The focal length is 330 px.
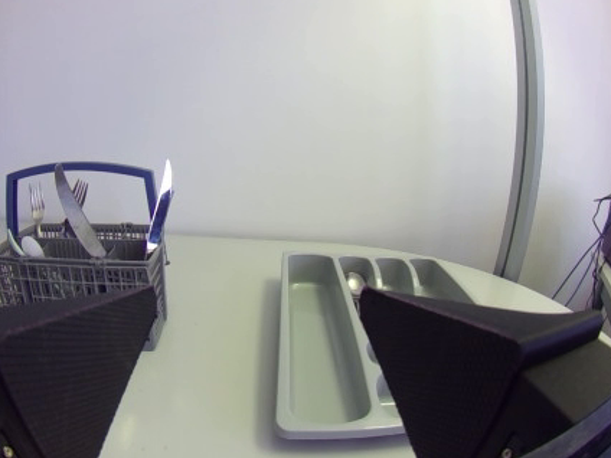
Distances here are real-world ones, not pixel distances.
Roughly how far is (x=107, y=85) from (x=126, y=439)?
796 millimetres

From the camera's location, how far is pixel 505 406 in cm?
4.4

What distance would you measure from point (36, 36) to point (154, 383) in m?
0.980

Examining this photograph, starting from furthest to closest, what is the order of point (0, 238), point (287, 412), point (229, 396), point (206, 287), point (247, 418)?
point (0, 238) → point (206, 287) → point (229, 396) → point (247, 418) → point (287, 412)

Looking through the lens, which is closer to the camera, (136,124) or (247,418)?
(247,418)

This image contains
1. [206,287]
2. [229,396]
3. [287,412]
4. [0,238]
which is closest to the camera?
[287,412]

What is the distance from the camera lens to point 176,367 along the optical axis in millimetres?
324

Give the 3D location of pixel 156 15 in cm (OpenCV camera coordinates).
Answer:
(-35.8, -53.7, 62.8)

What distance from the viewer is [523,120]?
1.896 ft

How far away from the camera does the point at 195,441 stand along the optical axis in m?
0.232

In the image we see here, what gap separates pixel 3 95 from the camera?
60.6 cm

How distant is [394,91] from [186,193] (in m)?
0.583

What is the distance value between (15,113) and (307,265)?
0.936 m

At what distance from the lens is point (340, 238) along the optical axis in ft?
2.763

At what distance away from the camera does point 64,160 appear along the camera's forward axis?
0.700 m

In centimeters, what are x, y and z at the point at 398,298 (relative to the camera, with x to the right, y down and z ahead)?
(2.5, 1.9, 8.4)

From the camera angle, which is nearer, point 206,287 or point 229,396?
point 229,396

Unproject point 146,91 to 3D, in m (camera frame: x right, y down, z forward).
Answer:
(-0.385, -0.339, 0.685)

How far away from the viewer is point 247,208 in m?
0.796

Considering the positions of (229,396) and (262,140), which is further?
(262,140)

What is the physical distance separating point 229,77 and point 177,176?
0.907 feet

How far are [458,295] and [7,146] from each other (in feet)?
3.913

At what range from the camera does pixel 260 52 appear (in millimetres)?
695
